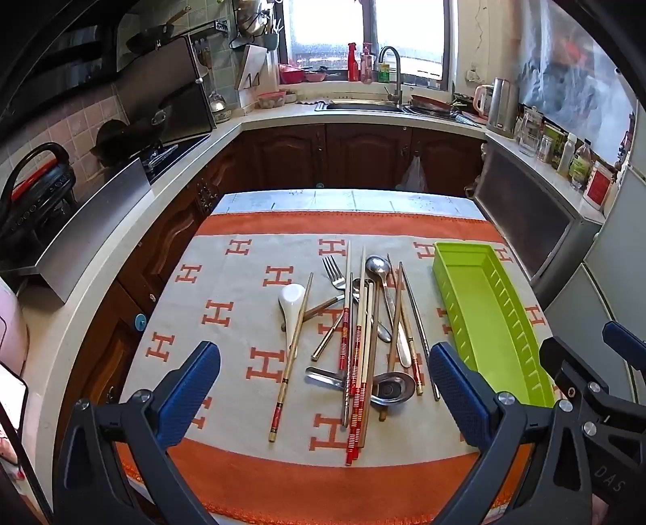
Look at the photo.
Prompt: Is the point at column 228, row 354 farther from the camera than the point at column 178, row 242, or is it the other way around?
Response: The point at column 178, row 242.

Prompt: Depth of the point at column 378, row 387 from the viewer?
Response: 25.8 cm.

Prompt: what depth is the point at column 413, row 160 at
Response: 94.9 cm.

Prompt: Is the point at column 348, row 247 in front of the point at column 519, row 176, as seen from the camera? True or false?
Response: True.

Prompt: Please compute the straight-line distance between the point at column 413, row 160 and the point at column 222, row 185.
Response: 78.8 cm.

